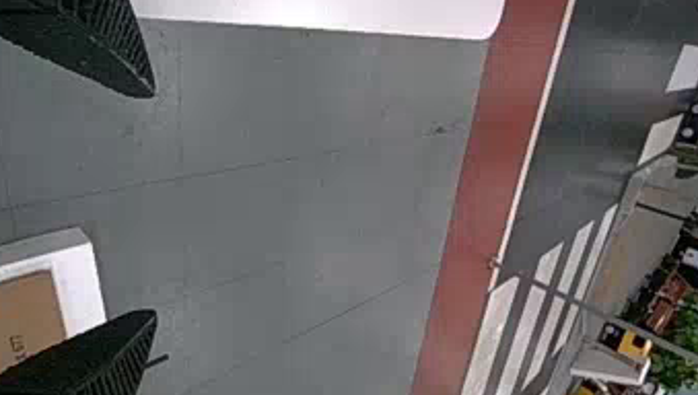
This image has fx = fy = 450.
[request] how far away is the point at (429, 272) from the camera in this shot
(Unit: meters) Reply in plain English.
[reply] The depth of the point at (429, 272) is 2.562m.
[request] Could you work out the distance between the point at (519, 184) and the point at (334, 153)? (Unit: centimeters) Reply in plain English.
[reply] In the real scene, the point at (519, 184) and the point at (334, 153) are separated by 190.2cm, point to point.
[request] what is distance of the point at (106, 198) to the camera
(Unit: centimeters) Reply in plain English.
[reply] From the viewpoint of this photo, the point at (106, 198) is 108.9cm away.
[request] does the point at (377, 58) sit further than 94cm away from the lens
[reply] Yep.
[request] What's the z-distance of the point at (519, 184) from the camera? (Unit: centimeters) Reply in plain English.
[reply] Seen from the camera, the point at (519, 184) lies at a depth of 310.4cm.
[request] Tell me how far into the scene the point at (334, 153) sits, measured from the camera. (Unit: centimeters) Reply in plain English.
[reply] The point at (334, 153) is at a depth of 164.5cm.
